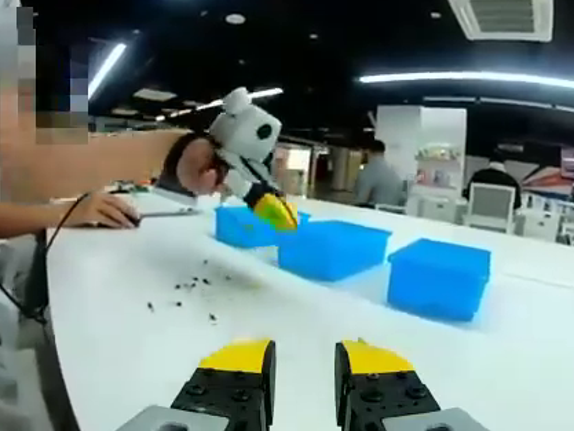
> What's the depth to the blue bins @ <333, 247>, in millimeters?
362
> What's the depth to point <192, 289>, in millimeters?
308
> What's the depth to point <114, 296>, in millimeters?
257
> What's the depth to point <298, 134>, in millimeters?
4918
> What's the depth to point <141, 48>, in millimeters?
3466
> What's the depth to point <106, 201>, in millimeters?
516
